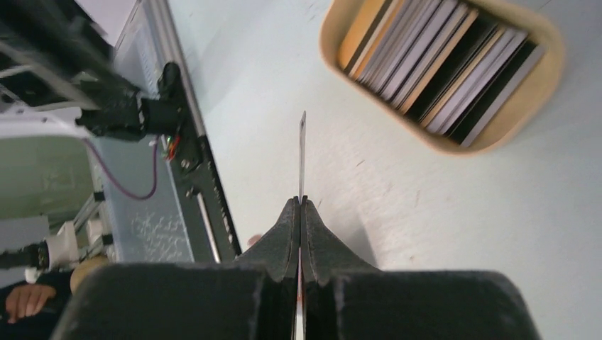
Of the pair the dark card at (301, 152) and the tray at (546, 46), the one farther out is the dark card.
Straight-line distance, the dark card at (301, 152) to the tray at (546, 46): 0.242 m.
The spot at (353, 56) appears at a camera distance of 0.270 m.
The distance separating the spot at (353, 56) and the spot at (214, 236) is roughly 0.360 m.
Between the spot at (524, 85) and the spot at (184, 208), the one more in the foreground is the spot at (524, 85).
The scene depth at the spot at (214, 236) is 0.496 m.
The distance between the lens and the spot at (488, 207) is 0.244 m.
